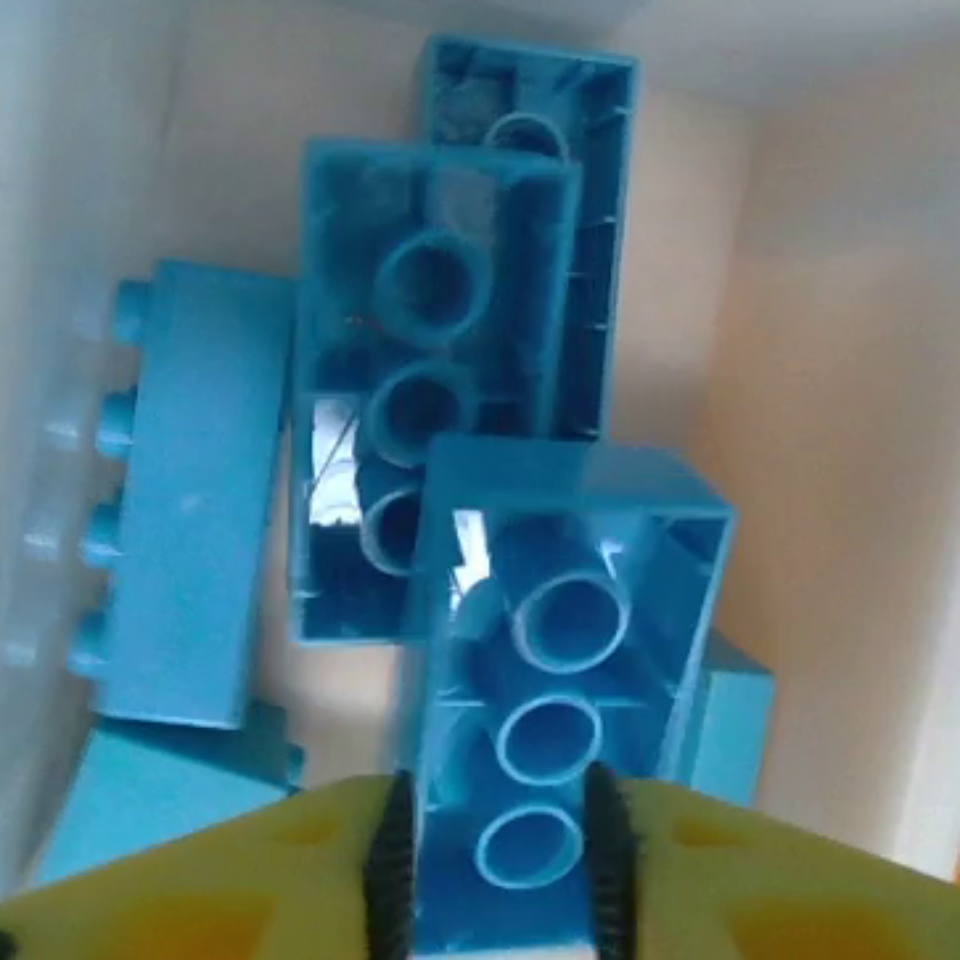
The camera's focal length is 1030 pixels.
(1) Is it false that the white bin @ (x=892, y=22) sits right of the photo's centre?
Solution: no
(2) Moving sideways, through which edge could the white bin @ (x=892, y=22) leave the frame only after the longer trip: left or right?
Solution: left
